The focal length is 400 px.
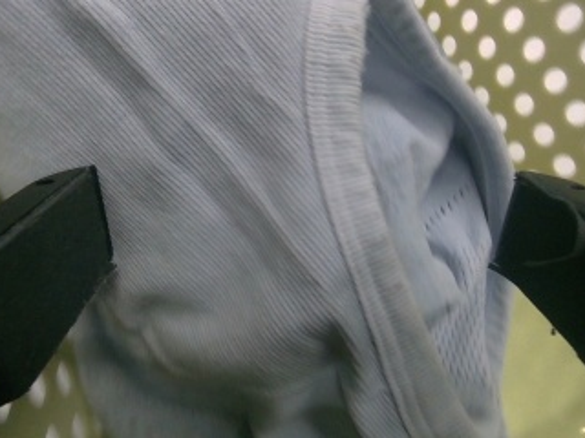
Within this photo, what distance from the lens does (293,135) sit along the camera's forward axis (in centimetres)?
9.6

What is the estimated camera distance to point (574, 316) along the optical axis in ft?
0.243

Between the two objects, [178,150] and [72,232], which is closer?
[72,232]

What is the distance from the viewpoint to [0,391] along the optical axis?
59 mm

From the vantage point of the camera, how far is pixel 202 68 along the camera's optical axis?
3.84 inches

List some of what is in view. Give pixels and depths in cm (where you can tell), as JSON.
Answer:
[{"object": "pale blue garment", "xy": [255, 199], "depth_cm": 9.9}, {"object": "perforated basket wall", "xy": [563, 83]}]

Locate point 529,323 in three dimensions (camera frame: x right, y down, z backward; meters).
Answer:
(0.107, 0.048, -0.183)

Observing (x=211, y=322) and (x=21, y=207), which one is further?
(x=211, y=322)

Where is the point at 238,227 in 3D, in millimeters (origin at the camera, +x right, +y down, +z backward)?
(-14, 2, -103)

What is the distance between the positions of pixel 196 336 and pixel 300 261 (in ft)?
0.099

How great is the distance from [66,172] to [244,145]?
4.0 cm

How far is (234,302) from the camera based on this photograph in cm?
10.7

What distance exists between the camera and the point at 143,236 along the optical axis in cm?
9.0

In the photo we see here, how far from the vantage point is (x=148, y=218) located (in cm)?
8.9

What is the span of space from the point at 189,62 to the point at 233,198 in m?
0.035

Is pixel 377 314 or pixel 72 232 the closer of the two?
pixel 72 232

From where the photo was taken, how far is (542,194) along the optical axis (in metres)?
0.078

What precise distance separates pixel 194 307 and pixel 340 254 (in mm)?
37
